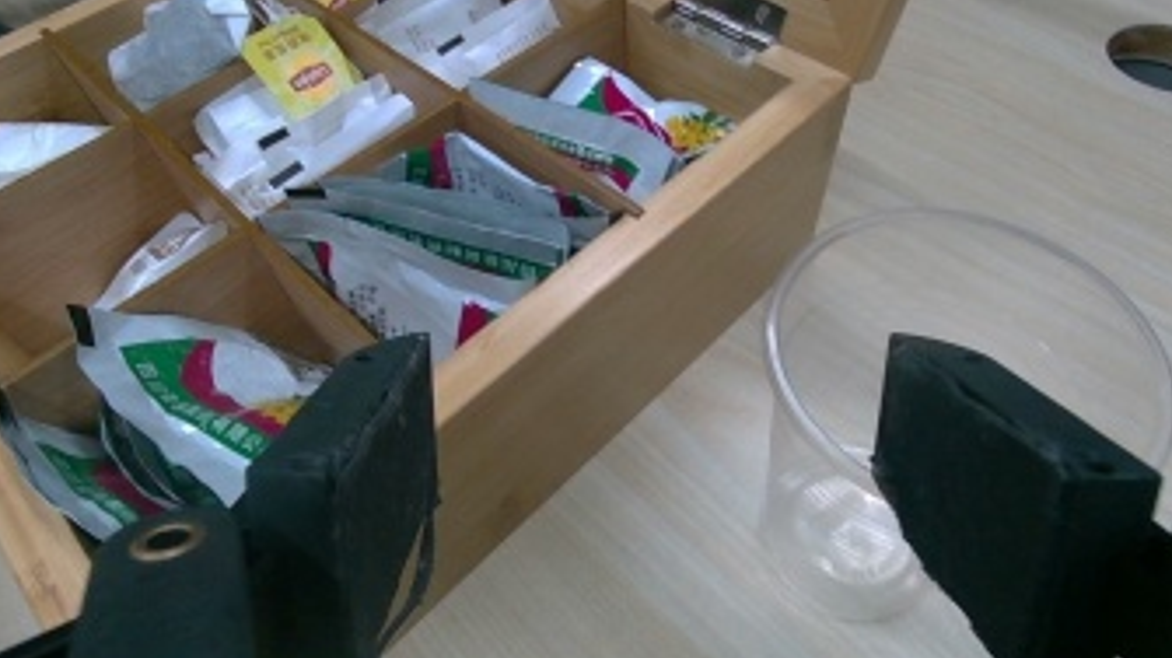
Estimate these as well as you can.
<question>Please check if the yellow-tagged tea bag at pixel 295,57's width goes beyond 4 centimeters. Answer yes or no.</question>
<answer>No.</answer>
<question>Could you work out the distance between the cup at pixel 928,271 and the yellow-tagged tea bag at pixel 295,57 in centimeters? No need to be exact.</question>
<answer>Going straight from the cup at pixel 928,271 to the yellow-tagged tea bag at pixel 295,57 covers 20 centimeters.</answer>
<question>Now determine: the yellow-tagged tea bag at pixel 295,57 or the cup at pixel 928,271, which is farther from the camera?</question>
<answer>Between the yellow-tagged tea bag at pixel 295,57 and the cup at pixel 928,271, the one lying at greater depth is the yellow-tagged tea bag.</answer>
